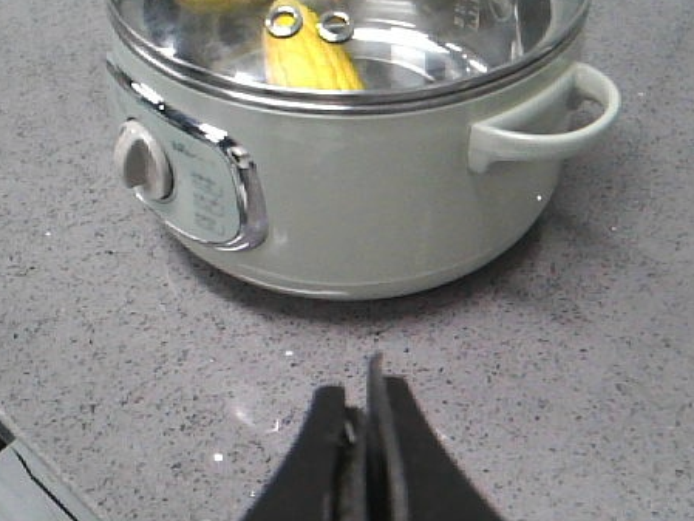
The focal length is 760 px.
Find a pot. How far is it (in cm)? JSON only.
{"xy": [303, 112], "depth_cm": 30.2}
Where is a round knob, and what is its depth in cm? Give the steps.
Location: (139, 158)
Endpoints: (123, 126), (160, 200)
Size in pixels = √((160 − 123)² + (200 − 126)²) = 83 px
Physical size ≈ 3.8 cm
Distance from the camera = focal length × physical size ÷ size in pixels = 760 × 3.8 ÷ 83 = 34.8 cm
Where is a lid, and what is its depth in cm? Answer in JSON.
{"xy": [297, 22], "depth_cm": 35.1}
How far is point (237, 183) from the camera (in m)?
0.328
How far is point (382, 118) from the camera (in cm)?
30.3
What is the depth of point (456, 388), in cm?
36.8
